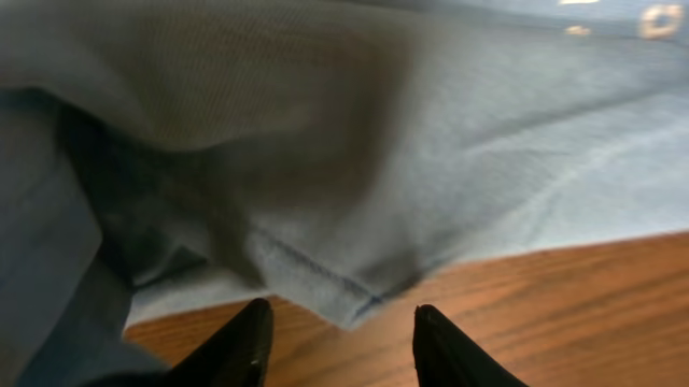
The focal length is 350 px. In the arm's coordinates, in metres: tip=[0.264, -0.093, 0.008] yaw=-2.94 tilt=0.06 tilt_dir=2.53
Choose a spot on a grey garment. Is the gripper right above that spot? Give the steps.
Grey garment: pixel (342, 145)
Going straight down, the gripper lands at: (340, 268)
Error right in the image: about 0.000 m
Error up in the image: about 0.041 m
Image right, in the arm's axes = (cos(yaw), sin(yaw)) = (cos(-2.94), sin(-2.94)) = (-0.980, -0.200)
Image up, in the arm's axes = (-sin(yaw), cos(yaw)) = (0.200, -0.980)
Move = error right * image right + error up * image up = 0.000 * (-0.980, -0.200) + 0.041 * (0.200, -0.980) = (0.008, -0.040) m
New position = tip + move = (0.264, -0.093) + (0.008, -0.040) = (0.272, -0.133) m
Length of the move = sqrt(0.008^2 + (-0.040)^2) = 0.041 m
Lined up (within 0.02 m)? 0.041 >= 0.02, so no
